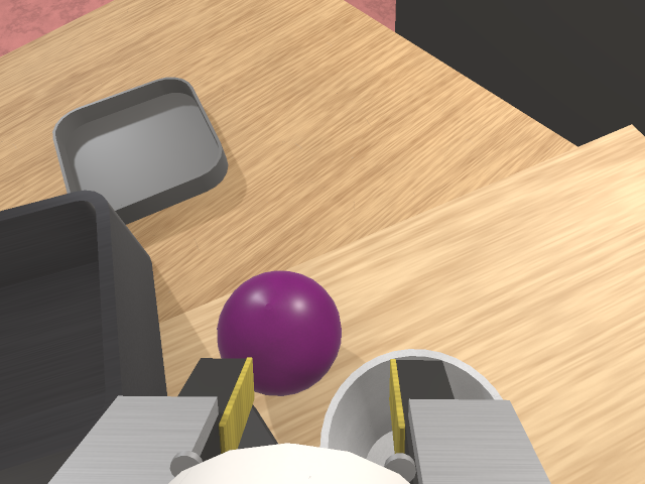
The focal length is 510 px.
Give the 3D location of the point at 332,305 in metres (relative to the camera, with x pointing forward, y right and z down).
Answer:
(0.271, 0.005, 0.033)

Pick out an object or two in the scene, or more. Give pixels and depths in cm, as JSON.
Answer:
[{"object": "ball", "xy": [281, 331], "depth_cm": 24.8}, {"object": "tray", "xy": [141, 148], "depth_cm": 40.6}, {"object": "bin", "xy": [31, 337], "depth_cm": 32.8}]

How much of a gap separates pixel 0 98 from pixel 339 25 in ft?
0.99

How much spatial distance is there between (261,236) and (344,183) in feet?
0.24

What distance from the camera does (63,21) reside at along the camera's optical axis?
6.242ft

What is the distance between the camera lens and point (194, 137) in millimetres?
408

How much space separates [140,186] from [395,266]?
0.649 ft

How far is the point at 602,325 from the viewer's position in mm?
298

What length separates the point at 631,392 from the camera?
27.6 cm

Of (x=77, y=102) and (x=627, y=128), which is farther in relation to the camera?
(x=77, y=102)

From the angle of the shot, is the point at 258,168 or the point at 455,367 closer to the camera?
the point at 455,367

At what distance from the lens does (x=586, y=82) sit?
62.9 cm

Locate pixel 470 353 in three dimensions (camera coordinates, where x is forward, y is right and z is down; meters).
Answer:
(0.297, 0.087, 0.065)

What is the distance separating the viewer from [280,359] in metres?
0.25

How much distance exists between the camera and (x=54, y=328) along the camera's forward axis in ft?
1.08

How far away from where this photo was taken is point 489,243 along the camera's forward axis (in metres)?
0.33

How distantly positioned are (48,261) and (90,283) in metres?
0.03
